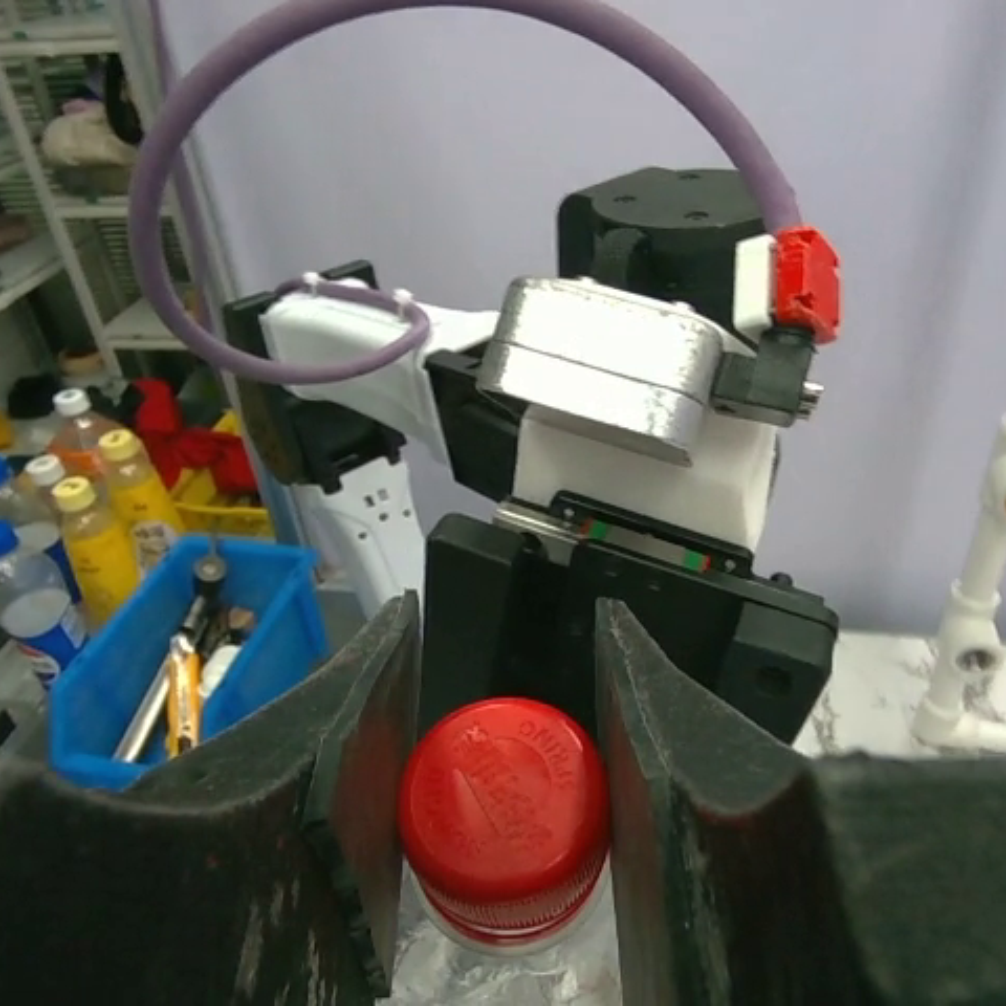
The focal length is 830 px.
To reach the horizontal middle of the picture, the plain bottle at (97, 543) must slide right.
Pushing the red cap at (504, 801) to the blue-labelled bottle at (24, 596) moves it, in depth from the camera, farther
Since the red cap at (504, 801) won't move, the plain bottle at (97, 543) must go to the right in the image to meet it.
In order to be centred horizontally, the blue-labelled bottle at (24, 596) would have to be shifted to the right.
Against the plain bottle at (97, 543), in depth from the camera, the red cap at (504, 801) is closer.
